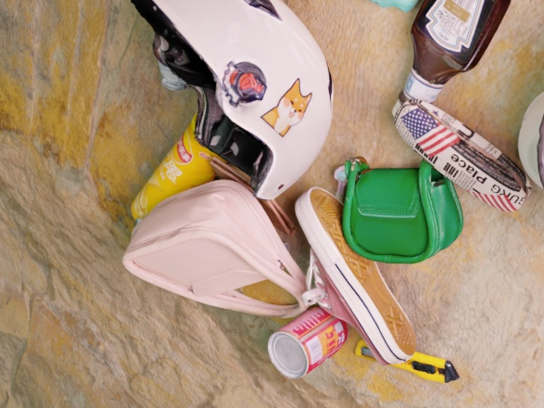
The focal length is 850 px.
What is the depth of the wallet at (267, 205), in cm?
107.3
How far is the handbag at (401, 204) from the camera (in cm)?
95.8
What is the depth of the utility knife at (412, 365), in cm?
106.7
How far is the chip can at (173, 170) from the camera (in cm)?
114.3
